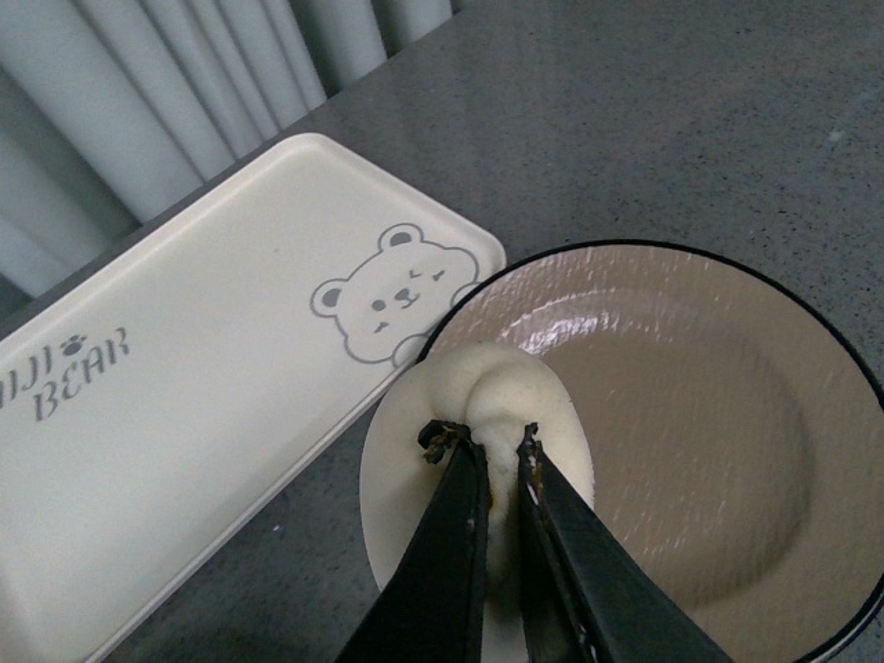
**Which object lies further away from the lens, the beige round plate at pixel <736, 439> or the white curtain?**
the white curtain

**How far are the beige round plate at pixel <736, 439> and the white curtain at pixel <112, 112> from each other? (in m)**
0.478m

